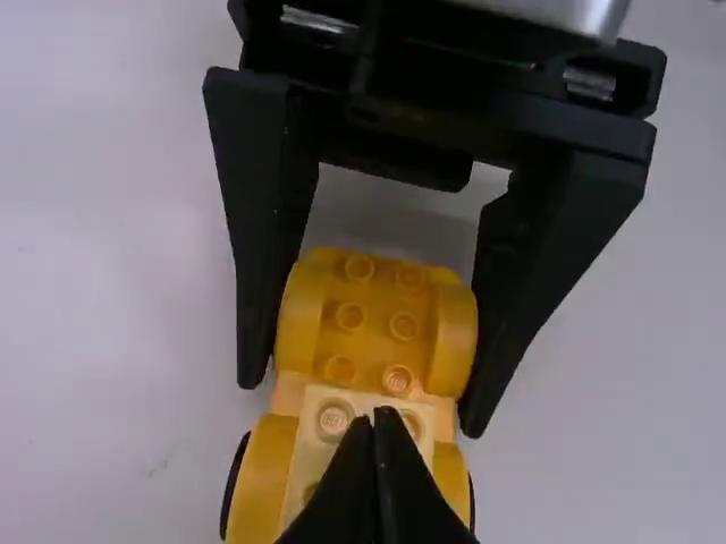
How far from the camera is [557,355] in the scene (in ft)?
0.517

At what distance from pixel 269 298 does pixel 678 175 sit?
199 millimetres

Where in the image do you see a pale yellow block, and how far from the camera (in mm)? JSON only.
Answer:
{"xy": [329, 424], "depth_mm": 104}

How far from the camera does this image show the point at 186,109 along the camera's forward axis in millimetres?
183

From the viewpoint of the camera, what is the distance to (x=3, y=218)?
0.500 feet

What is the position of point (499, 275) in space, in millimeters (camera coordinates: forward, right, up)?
(123, 35, 0)

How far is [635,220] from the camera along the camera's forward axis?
0.621 feet

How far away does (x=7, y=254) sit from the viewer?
14.7 cm

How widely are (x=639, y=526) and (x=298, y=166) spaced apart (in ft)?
0.489

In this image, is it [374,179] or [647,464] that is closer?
[647,464]

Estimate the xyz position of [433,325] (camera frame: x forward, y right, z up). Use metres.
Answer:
(0.122, 0.017, -0.014)

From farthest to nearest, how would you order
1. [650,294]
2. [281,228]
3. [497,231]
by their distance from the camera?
[650,294], [497,231], [281,228]

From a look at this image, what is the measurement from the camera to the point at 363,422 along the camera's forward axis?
0.086m

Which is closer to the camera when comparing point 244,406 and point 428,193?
point 244,406

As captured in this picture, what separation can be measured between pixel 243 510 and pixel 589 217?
4.00 inches

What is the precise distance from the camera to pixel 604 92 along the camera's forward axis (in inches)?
4.00

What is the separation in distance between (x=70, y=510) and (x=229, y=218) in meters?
0.093

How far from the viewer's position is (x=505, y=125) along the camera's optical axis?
0.309ft
